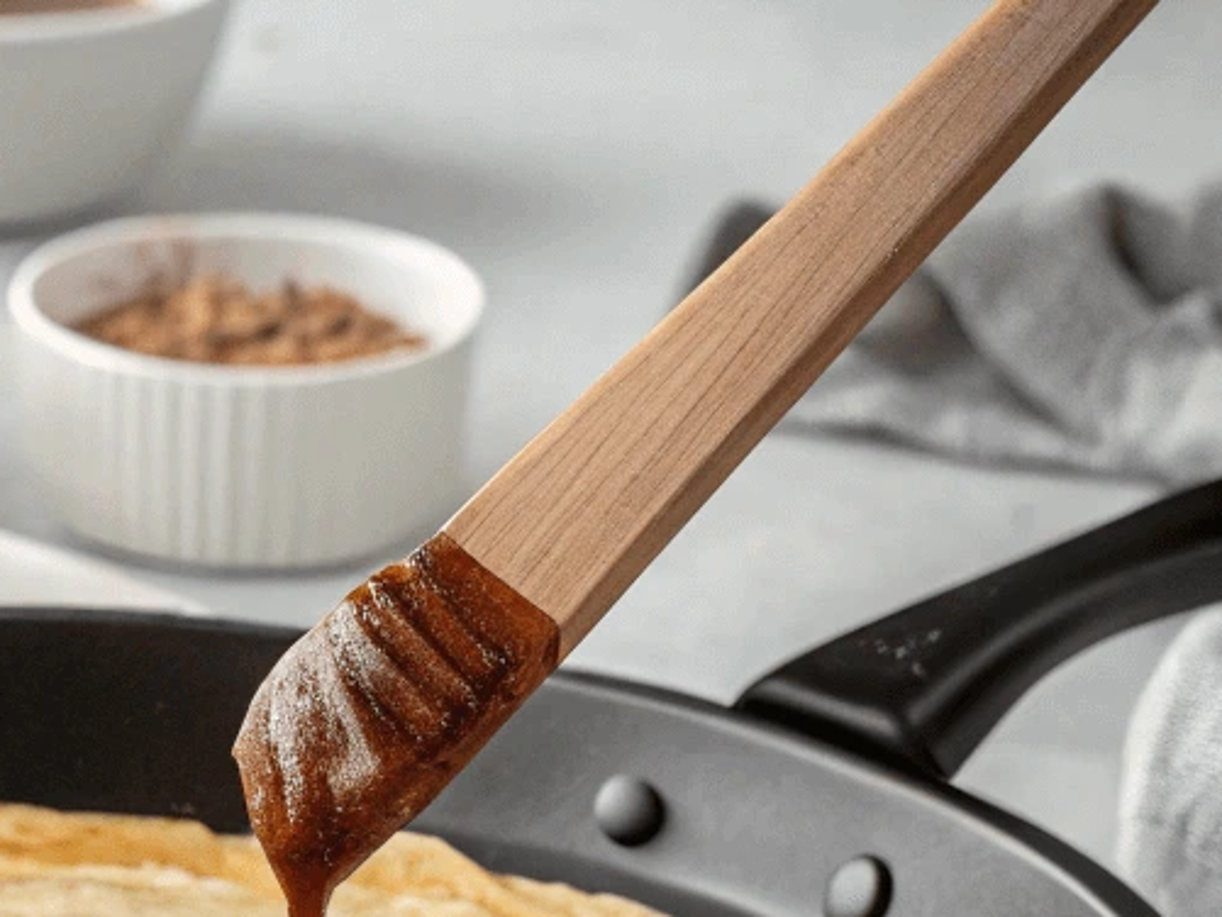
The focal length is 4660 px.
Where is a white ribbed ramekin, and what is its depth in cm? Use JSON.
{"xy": [245, 420], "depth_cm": 79.4}
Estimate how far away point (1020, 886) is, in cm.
61.5
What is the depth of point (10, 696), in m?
0.676
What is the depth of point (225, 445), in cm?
79.8
